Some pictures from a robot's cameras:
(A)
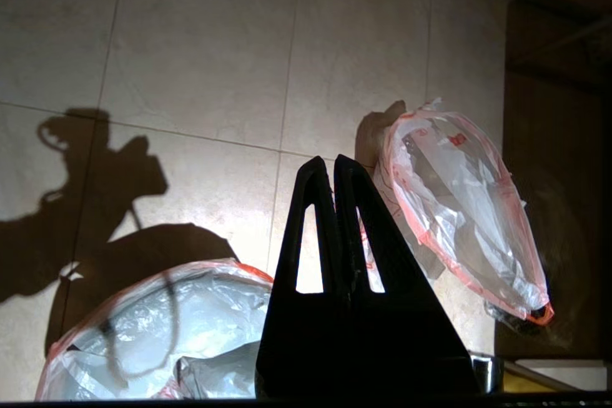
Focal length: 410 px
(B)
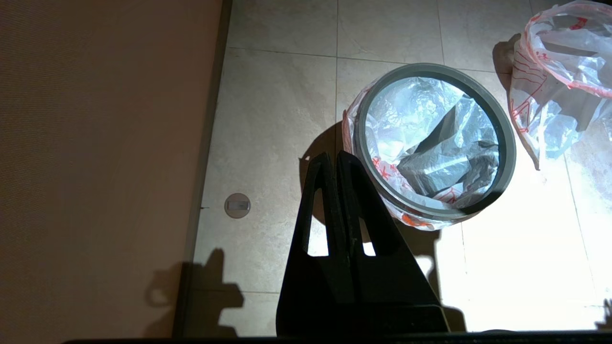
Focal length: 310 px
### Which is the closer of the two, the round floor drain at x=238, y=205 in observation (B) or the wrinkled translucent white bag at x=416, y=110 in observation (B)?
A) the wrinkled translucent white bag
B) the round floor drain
A

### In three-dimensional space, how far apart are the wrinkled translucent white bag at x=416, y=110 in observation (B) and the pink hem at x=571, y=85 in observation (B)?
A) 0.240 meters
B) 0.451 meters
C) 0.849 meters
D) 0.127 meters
B

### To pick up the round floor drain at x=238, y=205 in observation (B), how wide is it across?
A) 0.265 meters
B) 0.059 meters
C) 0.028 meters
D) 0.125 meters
B

